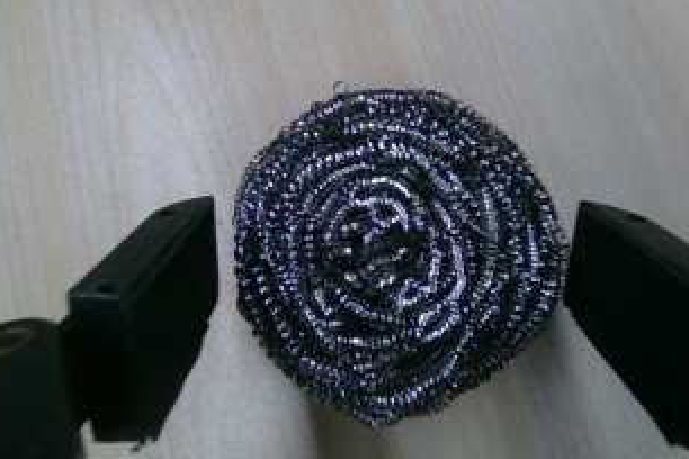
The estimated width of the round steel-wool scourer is 5.7 cm.
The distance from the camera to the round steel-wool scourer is 8.0 cm.
